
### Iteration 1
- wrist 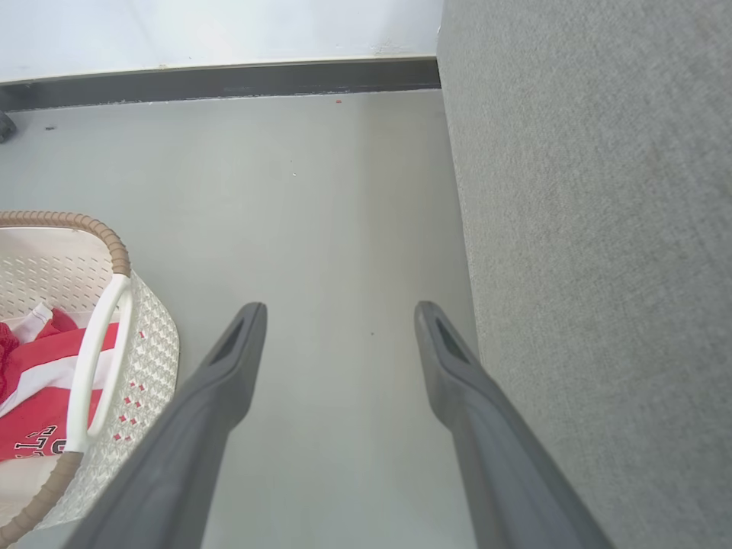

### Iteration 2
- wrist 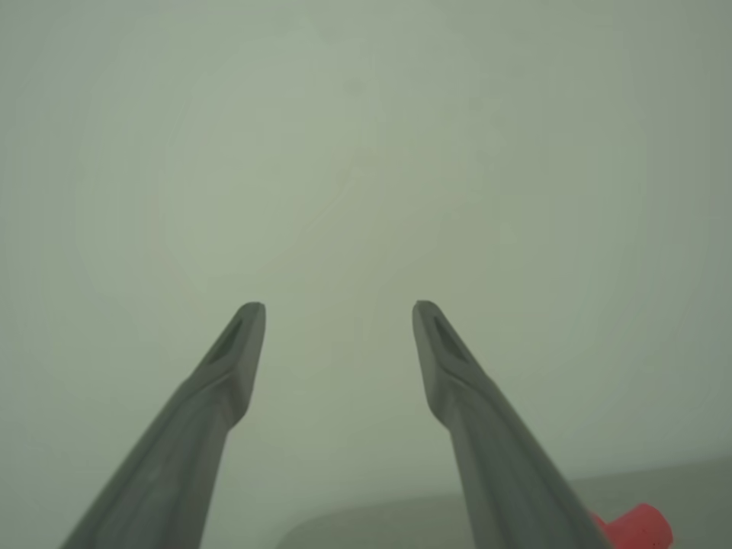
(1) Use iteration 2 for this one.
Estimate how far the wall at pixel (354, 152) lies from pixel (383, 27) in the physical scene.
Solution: Approx. 138 mm
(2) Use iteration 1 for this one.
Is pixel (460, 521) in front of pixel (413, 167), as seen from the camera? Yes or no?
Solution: Yes
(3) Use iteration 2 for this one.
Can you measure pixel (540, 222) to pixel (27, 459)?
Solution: Approx. 821 mm
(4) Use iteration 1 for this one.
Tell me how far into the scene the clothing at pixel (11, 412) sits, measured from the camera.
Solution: Approx. 312 mm
